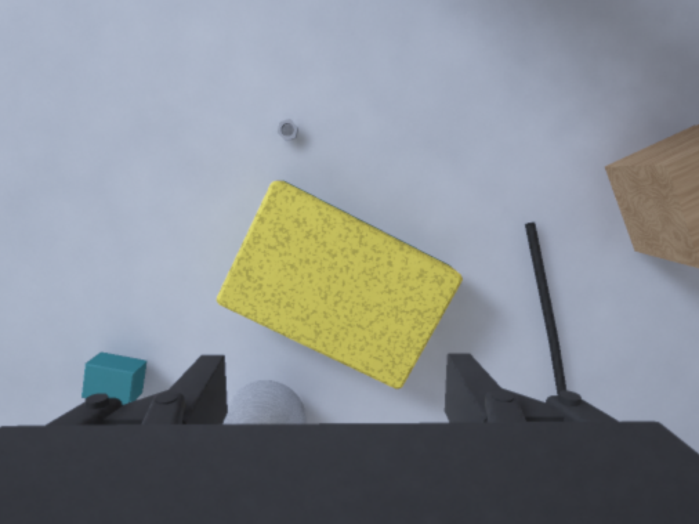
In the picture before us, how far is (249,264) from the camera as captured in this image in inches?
9.45

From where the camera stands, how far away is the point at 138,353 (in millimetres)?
274

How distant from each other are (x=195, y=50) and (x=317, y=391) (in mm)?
196

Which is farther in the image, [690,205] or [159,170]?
[159,170]

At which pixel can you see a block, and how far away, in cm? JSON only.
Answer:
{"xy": [115, 376], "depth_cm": 25.7}

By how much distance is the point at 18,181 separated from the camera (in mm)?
256

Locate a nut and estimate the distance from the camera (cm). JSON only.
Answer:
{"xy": [281, 132], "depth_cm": 24.8}

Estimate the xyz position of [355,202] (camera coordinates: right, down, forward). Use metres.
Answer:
(0.003, -0.032, 0.261)

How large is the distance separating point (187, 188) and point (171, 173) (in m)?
0.011

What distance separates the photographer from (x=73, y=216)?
0.260 meters

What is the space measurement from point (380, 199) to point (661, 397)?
203 mm

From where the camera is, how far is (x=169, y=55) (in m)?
0.246

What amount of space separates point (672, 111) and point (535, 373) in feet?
0.523

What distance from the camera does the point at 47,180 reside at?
0.256 m

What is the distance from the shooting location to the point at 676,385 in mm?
283

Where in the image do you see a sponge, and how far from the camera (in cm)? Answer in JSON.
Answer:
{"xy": [337, 285], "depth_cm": 24.3}

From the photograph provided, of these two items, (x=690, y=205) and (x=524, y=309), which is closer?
(x=690, y=205)

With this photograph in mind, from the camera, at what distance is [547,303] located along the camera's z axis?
0.267 meters

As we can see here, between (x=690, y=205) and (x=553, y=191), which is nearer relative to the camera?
(x=690, y=205)

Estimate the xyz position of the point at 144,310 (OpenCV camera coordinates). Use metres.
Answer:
(-0.115, 0.027, 0.270)
